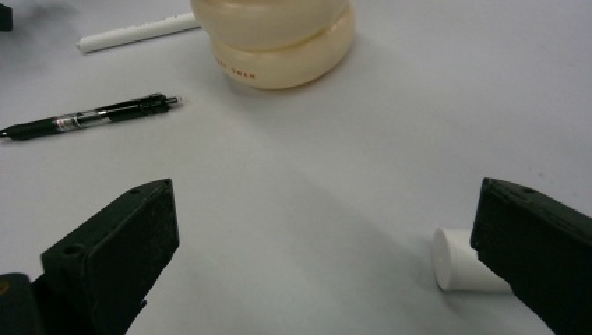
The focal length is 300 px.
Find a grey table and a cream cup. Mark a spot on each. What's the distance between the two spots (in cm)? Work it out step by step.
Grey table: at (335, 182), depth ≈ 16.5 cm
Cream cup: at (279, 38), depth ≈ 16.8 cm
Difference across the image ≈ 8.5 cm
Depth difference = 16.8 - 16.5 = 0.3 cm
Straight-line distance = √(difference across the image² + depth difference²) = √(8.5² + 0.3²) = 8.5 cm
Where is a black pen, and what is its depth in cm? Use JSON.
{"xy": [91, 117], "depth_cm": 21.8}
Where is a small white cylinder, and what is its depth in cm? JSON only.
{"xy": [464, 268], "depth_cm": 11.3}
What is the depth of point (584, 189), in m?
0.141
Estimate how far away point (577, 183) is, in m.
0.143
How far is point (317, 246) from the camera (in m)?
0.148
